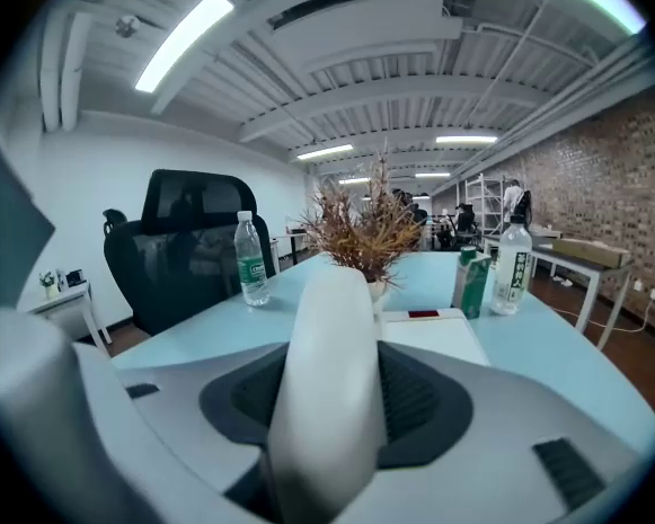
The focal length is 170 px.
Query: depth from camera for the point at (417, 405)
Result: approx. 2.3 in
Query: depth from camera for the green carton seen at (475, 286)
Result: approx. 8.9 in
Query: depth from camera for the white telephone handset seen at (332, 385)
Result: approx. 3.0 in
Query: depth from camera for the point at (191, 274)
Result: approx. 14.8 in
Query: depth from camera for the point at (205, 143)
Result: approx. 77.9 in
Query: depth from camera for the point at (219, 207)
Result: approx. 18.0 in
